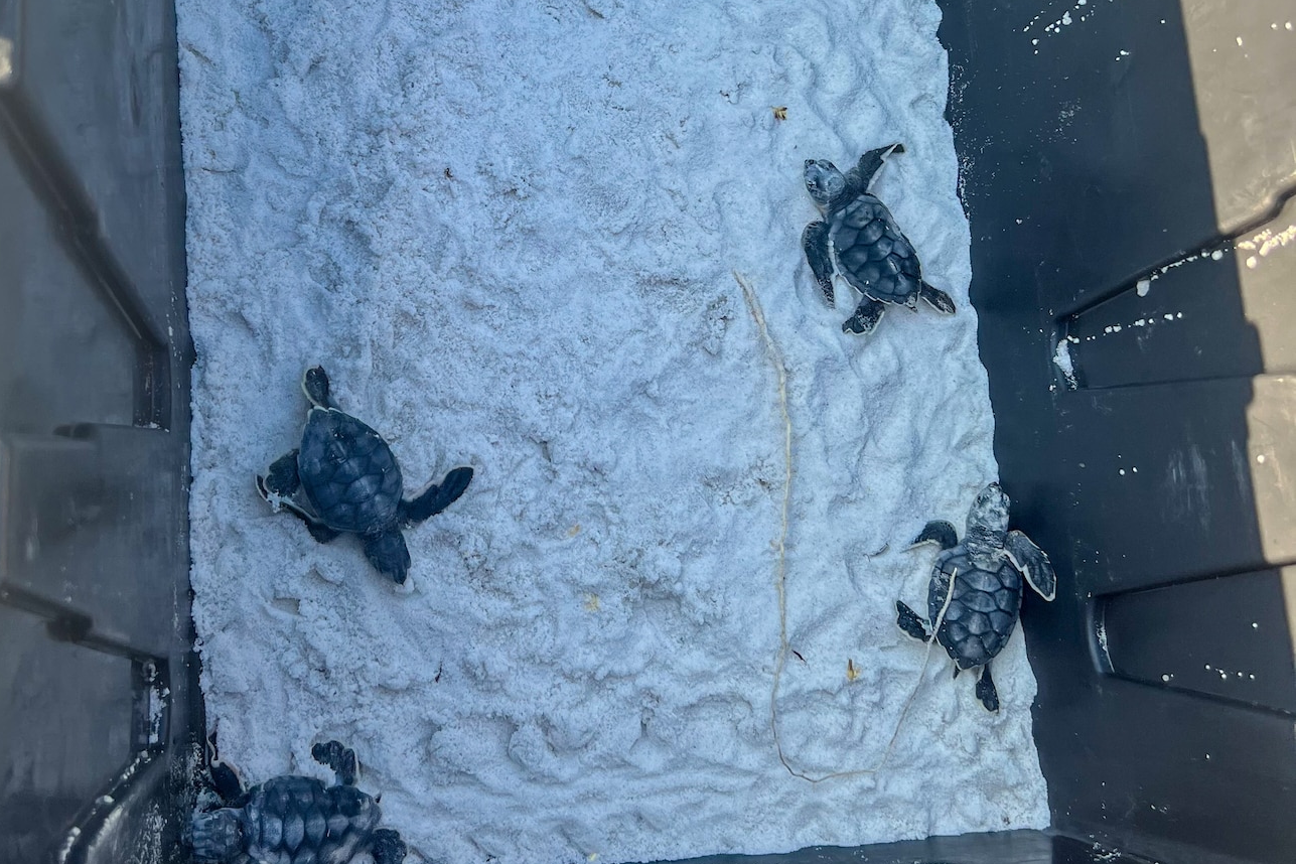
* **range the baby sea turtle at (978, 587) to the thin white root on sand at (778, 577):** 5.9 centimetres.
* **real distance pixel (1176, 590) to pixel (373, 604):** 22.9 centimetres.
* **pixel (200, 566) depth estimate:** 41.8 centimetres.
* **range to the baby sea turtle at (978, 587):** 43.6 centimetres.
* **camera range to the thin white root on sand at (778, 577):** 44.5 centimetres.
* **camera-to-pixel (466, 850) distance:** 41.5 centimetres.
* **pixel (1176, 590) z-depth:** 40.9 centimetres.
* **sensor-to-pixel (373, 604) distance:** 42.1 centimetres.
